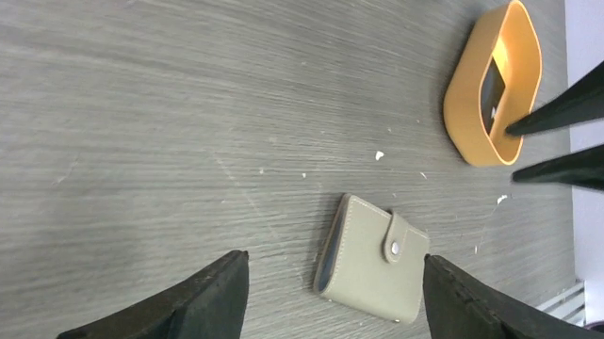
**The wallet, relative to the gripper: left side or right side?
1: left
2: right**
2

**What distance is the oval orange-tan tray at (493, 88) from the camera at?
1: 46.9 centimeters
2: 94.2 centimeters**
1

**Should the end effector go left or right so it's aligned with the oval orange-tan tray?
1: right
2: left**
1

